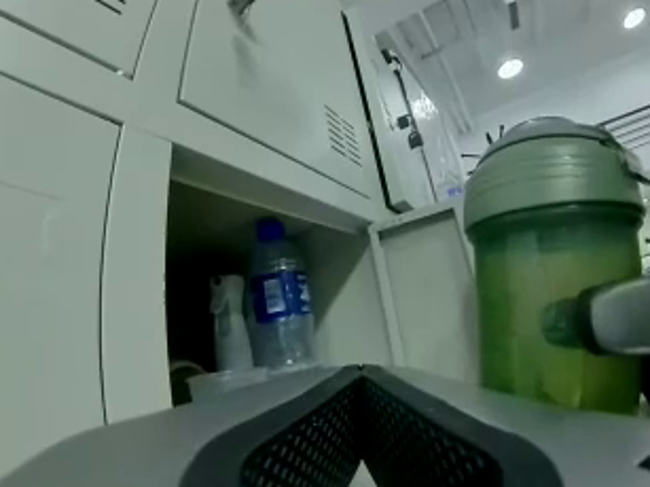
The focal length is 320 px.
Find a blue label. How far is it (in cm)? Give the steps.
Pixel: (280, 293)
Endpoints: (252, 301), (308, 291)
Apparent size = sqrt((308 - 252)**2 + (301 - 291)**2) = 57 px
Physical size ~ 5.9 cm
Depth = focal length * physical size / apparent size = 320 * 5.9 / 57 = 33.1 cm
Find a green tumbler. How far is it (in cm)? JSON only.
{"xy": [553, 200], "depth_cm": 11.1}
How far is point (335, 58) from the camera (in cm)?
43.5
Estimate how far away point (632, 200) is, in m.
0.108
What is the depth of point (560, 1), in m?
3.580
